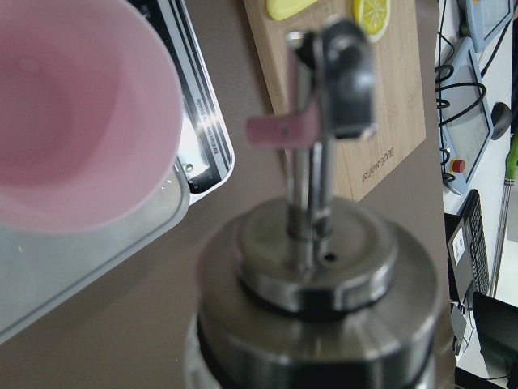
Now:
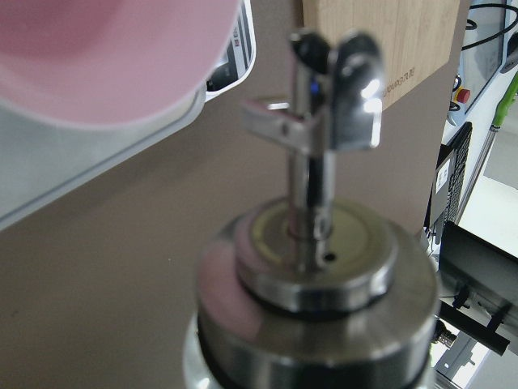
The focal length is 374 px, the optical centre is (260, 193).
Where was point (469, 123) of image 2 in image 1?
[475, 190]
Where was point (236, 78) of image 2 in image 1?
[219, 179]
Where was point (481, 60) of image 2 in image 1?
[467, 131]
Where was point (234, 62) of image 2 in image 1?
[215, 167]
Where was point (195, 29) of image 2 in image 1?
[152, 147]
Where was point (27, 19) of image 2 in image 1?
[31, 157]
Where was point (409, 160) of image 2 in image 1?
[414, 233]
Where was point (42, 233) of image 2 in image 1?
[48, 344]
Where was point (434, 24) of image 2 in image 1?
[401, 109]
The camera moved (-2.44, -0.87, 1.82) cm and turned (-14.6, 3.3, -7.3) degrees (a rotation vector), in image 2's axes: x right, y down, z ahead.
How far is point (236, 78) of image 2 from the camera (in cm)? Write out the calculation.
Same point in image 1: (219, 179)
Lens distortion: small
With the camera's turn undone = (219, 179) rotated by (14.6, -3.3, 7.3) degrees = (203, 73)
Parallax in x = 203 - 236 = -33 px
Pixels from centre = 203 - 260 = -57 px
Depth = (focal length · move right - pixels from centre · move ahead) / parallax = (374 · (-2.44) - (-57) · 1.82) / (-33) = (-912.56 - (-103.74)) / (-33) = -808.82 / (-33) = 24.5 cm
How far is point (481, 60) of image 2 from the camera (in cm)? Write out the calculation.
Same point in image 1: (467, 131)
Lens distortion: small
With the camera's turn undone = (467, 131) rotated by (14.6, -3.3, 7.3) degrees = (465, 58)
Parallax in x = 465 - 481 = -16 px
Pixels from centre = 465 - 260 = 205 px
Depth = (focal length · move right - pixels from centre · move ahead) / parallax = (374 · (-2.44) - 205 · 1.82) / (-16) = (-912.56 - 373.1) / (-16) = -1285.66 / (-16) = 80.4 cm
